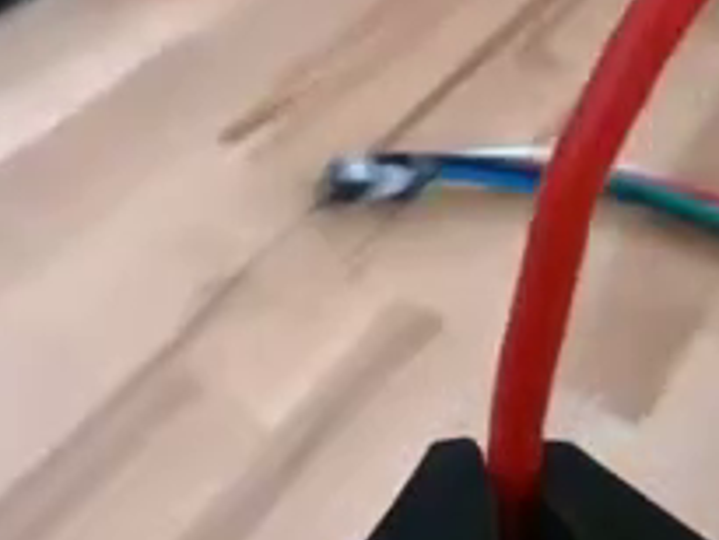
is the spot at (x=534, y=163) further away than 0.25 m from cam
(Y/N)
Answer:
Y
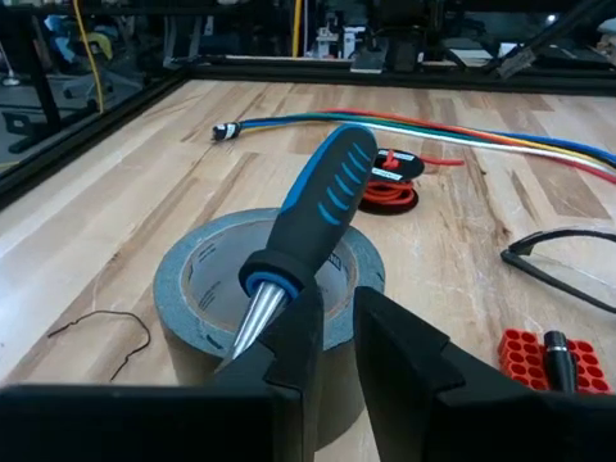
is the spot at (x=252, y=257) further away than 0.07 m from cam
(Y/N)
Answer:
Y
